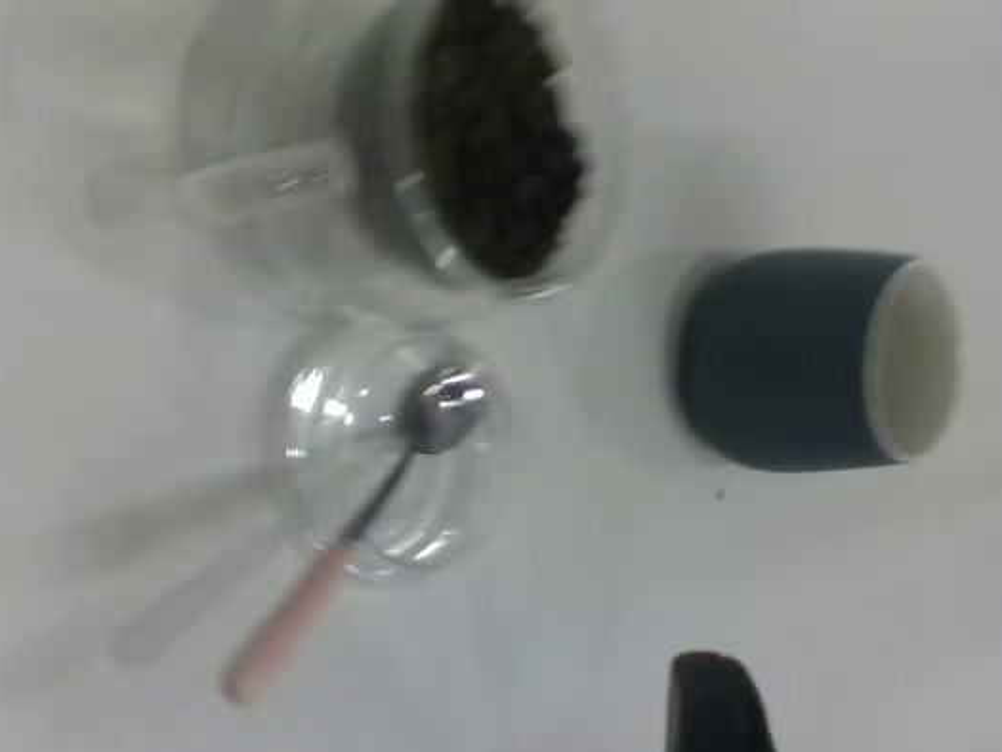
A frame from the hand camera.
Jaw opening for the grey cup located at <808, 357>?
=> about 0.116 m
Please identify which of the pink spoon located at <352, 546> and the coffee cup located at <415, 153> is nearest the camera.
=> the coffee cup
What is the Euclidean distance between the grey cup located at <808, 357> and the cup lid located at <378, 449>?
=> about 0.166 m
